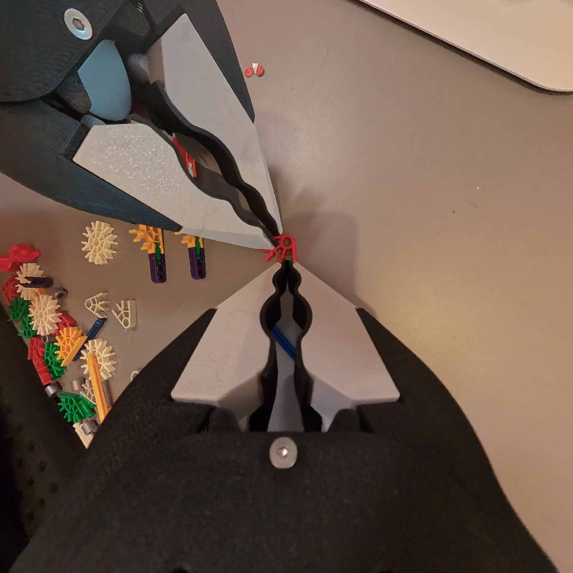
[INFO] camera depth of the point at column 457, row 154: 13.3 centimeters
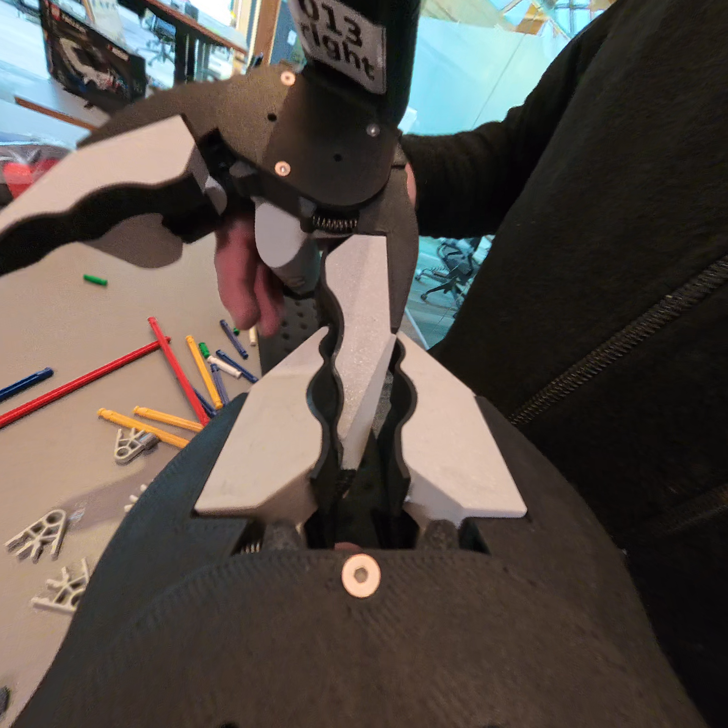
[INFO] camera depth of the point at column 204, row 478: 6.9 centimeters
